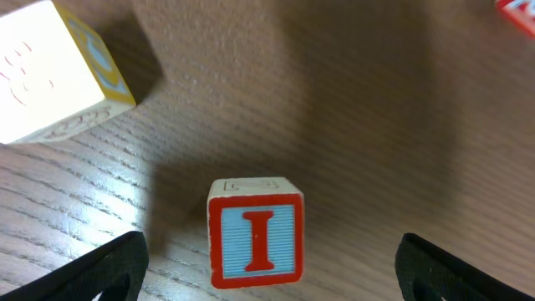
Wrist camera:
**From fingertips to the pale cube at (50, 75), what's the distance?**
about 82 millimetres

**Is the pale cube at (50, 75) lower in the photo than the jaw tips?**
no

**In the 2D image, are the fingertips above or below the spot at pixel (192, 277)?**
above

